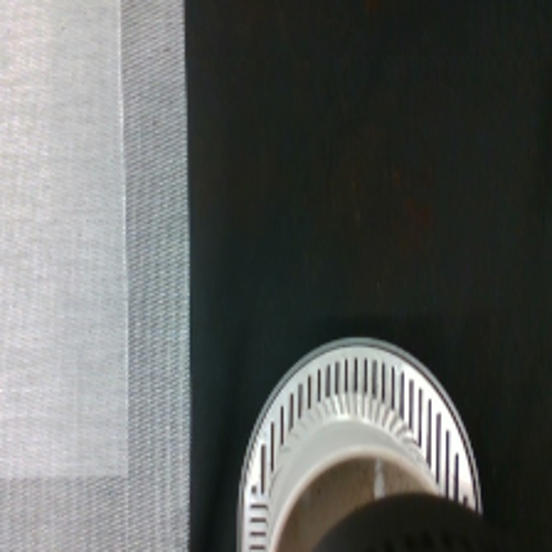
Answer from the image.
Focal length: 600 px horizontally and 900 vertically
Q: distance from point (501, 321) to the slotted drip tray at (356, 395)? Give it in cm. Leave out the unit.
A: 10.4
Q: What's the camera depth reading for the slotted drip tray at (356, 395)? Give it in cm. Leave out the unit.
A: 37.2
Q: Checking: how far is point (82, 306) from my camera right now? Give it in cm. Leave out the unit.
A: 40.4
Q: what's the real distance point (168, 491) to point (274, 314)
Give it in cm. Leave out the unit.
A: 10.5
Q: Say the depth of point (45, 484). Give it in cm. Leave out the unit.
A: 40.6
Q: please estimate depth for point (375, 454)
Give it in cm. Leave out the unit.
A: 30.5
Q: Distance, point (375, 454) to point (85, 484)? Give it in cm. Leave out the unit.
A: 20.7
